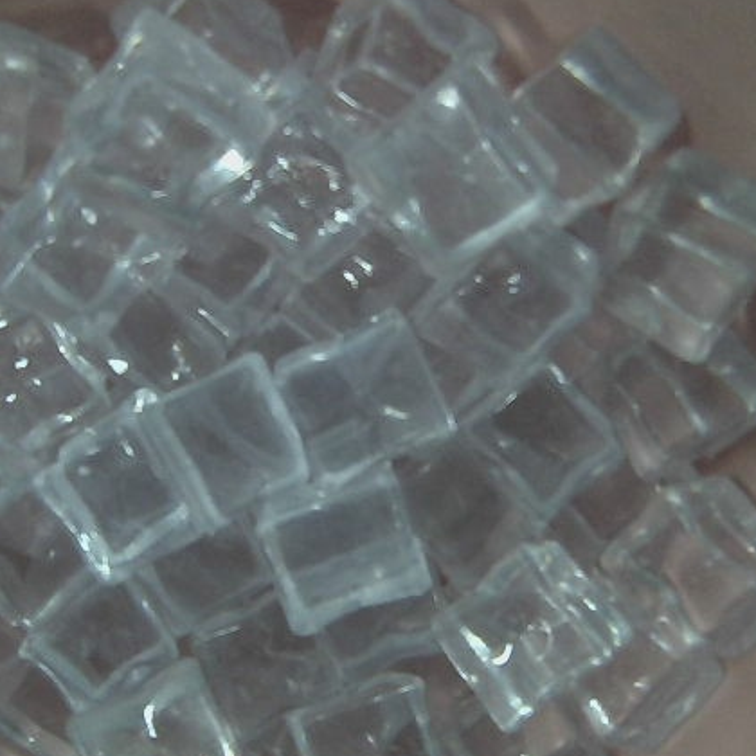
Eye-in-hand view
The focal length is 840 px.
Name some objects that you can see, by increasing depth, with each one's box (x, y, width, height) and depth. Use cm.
clear plastic ice cube: [56, 9, 216, 200]; 13.2 cm
clear plastic ice cube: [513, 27, 167, 189]; 13.4 cm
clear plastic ice cube: [347, 68, 206, 206]; 13.5 cm
clear plastic ice cube: [144, 355, 164, 169]; 13.7 cm
clear plastic ice cube: [275, 311, 179, 168]; 13.9 cm
clear plastic ice cube: [34, 407, 164, 171]; 14.0 cm
clear plastic ice cube: [256, 468, 176, 166]; 14.3 cm
clear plastic ice cube: [434, 542, 198, 189]; 14.9 cm

